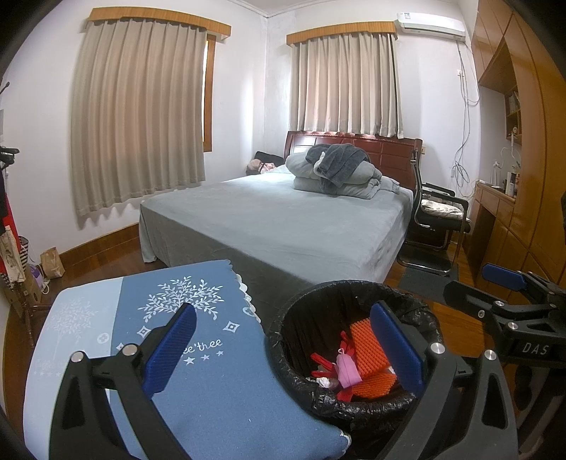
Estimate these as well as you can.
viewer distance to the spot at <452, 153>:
165 centimetres
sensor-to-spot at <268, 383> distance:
28 centimetres
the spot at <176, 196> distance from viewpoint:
149 centimetres
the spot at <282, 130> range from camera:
283 centimetres
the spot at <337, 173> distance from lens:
146 centimetres
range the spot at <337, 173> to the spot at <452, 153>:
151 centimetres
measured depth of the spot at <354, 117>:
213 centimetres
